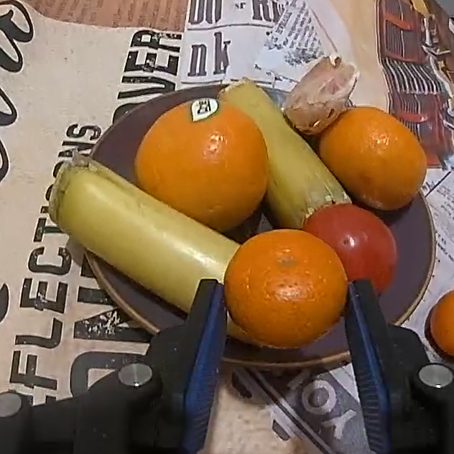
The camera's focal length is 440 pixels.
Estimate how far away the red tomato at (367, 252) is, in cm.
20.4
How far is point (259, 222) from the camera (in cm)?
23.8
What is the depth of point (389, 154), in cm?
22.6
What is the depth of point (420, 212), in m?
0.25
